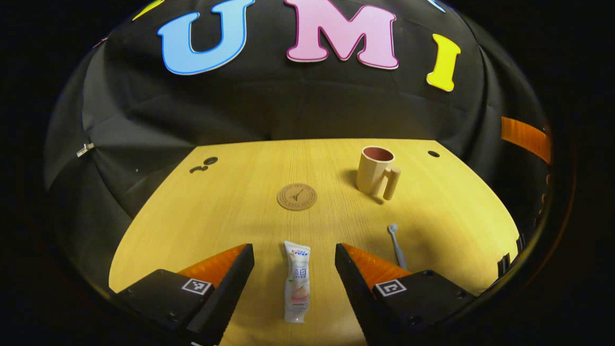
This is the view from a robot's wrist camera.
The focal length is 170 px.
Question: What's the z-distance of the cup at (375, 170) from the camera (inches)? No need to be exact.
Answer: 14 inches

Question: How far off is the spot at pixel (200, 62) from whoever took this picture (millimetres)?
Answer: 333 millimetres

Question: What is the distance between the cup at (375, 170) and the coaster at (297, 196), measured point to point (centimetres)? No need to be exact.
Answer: 18 centimetres

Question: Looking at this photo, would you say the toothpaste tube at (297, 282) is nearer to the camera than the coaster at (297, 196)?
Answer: yes

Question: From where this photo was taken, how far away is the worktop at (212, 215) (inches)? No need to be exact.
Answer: 13 inches

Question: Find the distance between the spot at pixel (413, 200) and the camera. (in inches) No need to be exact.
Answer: 14 inches

